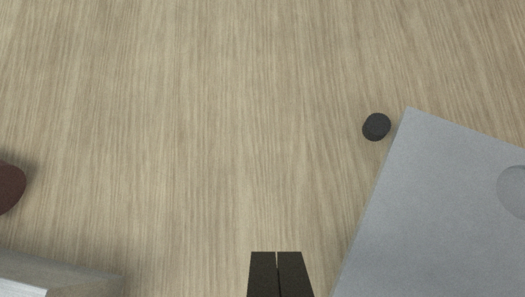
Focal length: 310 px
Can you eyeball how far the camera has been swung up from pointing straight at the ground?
Around 19°.

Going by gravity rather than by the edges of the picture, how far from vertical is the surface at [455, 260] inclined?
Around 90°.

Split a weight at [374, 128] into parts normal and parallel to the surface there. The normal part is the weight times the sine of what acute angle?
Around 90°.

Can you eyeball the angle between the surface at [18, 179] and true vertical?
Around 0°.

